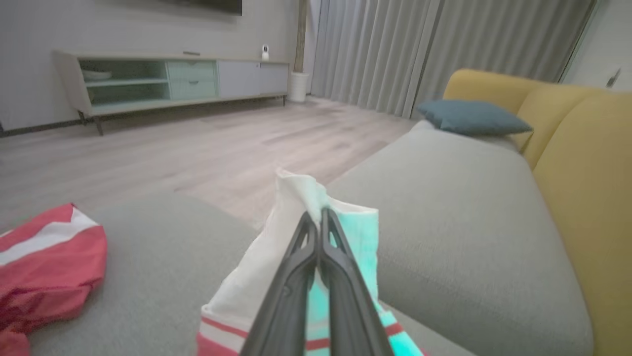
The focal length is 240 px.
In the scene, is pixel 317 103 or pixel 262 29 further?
pixel 317 103

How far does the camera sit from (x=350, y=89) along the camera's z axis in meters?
3.585

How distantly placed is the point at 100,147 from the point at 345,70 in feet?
10.205

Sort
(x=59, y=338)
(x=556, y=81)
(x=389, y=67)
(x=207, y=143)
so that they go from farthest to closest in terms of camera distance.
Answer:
1. (x=389, y=67)
2. (x=556, y=81)
3. (x=207, y=143)
4. (x=59, y=338)

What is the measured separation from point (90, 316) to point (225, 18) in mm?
2867

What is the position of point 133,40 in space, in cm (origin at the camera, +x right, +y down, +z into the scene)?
(-139.1, -120.1, 178.8)

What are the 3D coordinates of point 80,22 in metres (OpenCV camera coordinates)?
(-1.552, -1.153, 1.497)

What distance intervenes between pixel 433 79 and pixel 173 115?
2.957 m

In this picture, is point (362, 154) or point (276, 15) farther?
point (276, 15)

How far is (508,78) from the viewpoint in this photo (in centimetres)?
200.8

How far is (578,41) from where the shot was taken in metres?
2.140

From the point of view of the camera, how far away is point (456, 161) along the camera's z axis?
33.26 inches

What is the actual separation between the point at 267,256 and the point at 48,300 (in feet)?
0.815

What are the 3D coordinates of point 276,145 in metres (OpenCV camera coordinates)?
(-0.296, -0.387, 1.803)

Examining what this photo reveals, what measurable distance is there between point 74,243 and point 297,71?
338.6 centimetres

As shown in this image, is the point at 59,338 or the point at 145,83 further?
the point at 145,83

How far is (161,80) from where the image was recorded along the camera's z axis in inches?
71.10

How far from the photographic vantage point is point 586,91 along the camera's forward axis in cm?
100.2

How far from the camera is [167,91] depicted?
1.859 meters

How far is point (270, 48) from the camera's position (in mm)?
2900

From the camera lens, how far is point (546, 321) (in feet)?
1.154

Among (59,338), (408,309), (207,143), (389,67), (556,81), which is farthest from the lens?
(389,67)

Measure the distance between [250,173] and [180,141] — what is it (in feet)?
2.208
